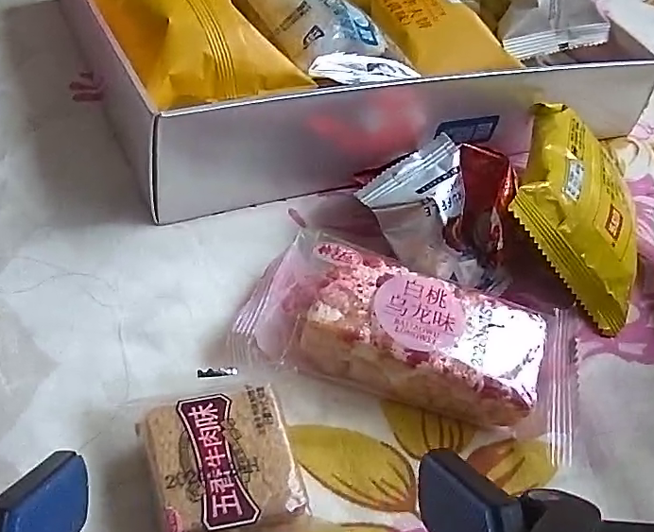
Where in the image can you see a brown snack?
<226, 476>
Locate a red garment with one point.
no red garment in this image
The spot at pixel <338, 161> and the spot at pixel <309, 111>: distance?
approximately 1.1 inches
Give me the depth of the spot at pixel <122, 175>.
approximately 9.9 inches
